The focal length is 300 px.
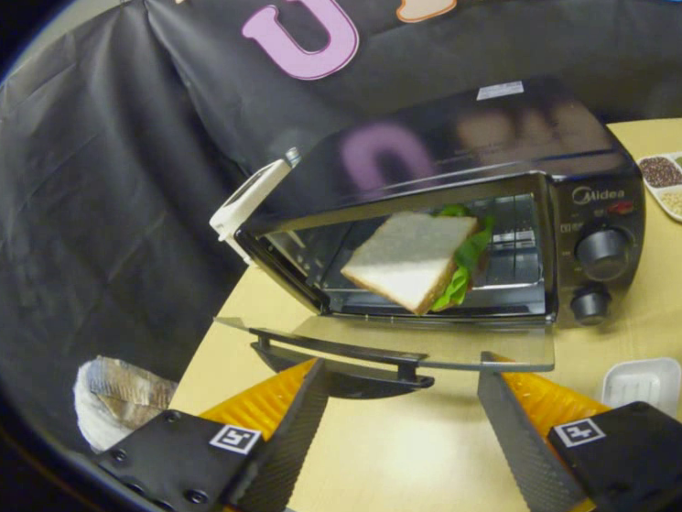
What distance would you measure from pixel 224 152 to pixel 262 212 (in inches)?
28.53

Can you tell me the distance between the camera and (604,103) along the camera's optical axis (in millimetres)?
325

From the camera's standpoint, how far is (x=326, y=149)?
0.342 meters

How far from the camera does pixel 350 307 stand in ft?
1.153

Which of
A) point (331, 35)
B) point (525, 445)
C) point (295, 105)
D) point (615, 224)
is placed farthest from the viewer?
point (295, 105)

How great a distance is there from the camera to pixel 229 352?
50.8 cm

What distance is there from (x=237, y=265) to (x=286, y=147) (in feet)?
1.425

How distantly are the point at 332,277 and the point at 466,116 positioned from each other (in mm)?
245

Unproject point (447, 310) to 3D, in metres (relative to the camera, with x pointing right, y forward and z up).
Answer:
(0.103, 0.281, -0.064)

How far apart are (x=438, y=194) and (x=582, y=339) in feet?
0.709

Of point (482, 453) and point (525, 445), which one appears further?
point (482, 453)

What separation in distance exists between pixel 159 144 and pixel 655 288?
3.559 feet

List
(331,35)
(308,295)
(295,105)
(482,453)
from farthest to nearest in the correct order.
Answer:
(295,105) > (331,35) > (308,295) > (482,453)

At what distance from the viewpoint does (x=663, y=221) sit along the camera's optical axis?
0.628 feet

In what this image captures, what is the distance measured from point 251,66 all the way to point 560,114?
0.761 metres

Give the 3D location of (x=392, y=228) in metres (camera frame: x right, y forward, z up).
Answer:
(0.050, 0.294, 0.031)

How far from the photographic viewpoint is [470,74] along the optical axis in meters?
0.440

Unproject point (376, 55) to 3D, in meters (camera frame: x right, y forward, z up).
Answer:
(0.047, 0.489, 0.475)

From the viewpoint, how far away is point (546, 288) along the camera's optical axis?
0.183m

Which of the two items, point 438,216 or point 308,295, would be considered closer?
point 438,216

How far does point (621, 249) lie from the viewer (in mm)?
111

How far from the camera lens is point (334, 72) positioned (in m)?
0.566

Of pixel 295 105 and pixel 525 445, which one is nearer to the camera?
pixel 525 445
